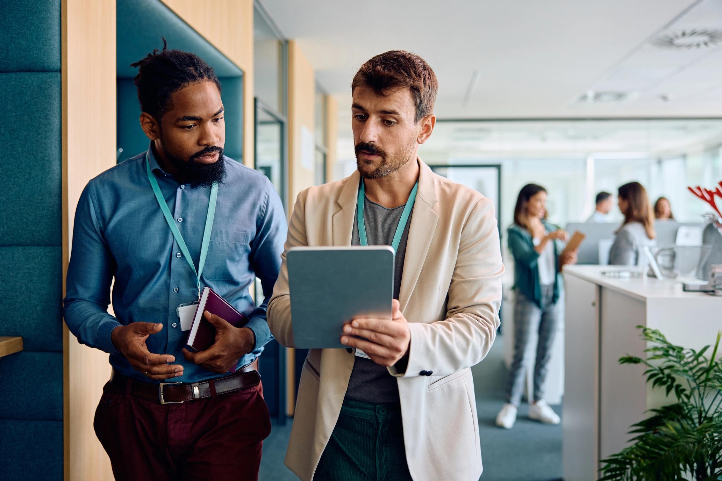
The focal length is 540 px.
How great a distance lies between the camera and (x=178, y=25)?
2.49 meters

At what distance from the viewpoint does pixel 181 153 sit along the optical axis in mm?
1377

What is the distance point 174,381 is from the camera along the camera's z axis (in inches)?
54.5

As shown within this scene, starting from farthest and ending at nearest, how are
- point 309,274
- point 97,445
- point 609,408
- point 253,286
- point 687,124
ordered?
point 687,124
point 253,286
point 609,408
point 97,445
point 309,274

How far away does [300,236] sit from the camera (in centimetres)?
133

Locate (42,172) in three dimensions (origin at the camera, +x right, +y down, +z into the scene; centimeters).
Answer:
(-97, -21, 165)

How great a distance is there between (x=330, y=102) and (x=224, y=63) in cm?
444

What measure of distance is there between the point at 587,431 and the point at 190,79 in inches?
89.6

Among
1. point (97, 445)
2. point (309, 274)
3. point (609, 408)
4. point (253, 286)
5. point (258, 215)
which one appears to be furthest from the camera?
point (253, 286)

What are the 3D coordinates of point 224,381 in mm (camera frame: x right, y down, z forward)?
(-356, 368, 1420)

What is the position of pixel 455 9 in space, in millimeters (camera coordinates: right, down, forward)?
(702, -1726, 4062)

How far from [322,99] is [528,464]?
519 centimetres

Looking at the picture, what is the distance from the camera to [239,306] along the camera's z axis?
4.88 feet

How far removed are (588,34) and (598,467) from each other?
3.70 m

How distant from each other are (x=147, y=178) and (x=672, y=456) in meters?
1.59

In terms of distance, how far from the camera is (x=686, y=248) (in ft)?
7.21

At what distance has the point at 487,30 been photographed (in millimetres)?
4558

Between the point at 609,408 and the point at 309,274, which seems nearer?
the point at 309,274

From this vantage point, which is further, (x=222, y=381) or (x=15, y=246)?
(x=15, y=246)

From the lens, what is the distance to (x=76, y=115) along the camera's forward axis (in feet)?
5.56

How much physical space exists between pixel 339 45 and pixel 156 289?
4.15 meters

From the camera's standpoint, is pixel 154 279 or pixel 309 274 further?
pixel 154 279

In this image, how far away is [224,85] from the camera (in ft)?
10.7
